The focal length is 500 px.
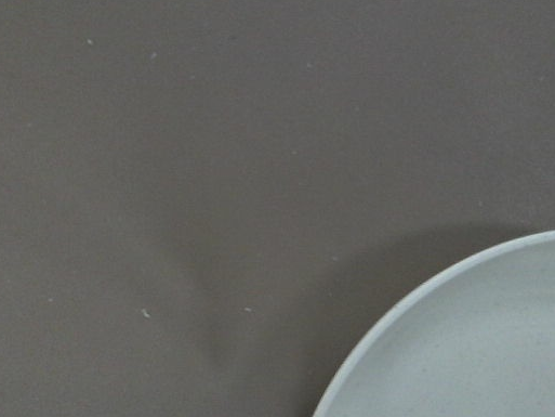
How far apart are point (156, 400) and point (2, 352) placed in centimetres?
5.4

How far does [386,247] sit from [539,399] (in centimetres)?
8.2

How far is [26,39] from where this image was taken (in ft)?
0.545

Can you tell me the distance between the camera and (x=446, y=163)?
184 millimetres

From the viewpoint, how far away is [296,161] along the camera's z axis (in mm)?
178

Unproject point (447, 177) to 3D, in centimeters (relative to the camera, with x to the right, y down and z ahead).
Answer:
(6.2, -1.1, 18.5)

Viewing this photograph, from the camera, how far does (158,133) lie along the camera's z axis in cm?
17.2

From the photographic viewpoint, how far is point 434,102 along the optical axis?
0.183 metres

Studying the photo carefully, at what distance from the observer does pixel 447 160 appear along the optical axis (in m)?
0.184

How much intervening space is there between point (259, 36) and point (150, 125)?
48 millimetres

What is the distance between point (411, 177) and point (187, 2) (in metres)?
0.098

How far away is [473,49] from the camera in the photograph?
0.183m

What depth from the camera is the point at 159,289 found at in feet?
0.574

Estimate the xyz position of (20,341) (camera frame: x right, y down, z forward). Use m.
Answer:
(-0.088, 0.045, 0.170)

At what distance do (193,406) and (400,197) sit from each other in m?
0.106

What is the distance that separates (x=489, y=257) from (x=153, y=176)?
0.115m

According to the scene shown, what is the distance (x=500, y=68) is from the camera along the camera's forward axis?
0.607 feet

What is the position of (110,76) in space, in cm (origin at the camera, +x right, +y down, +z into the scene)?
(-5.5, -4.4, 17.0)
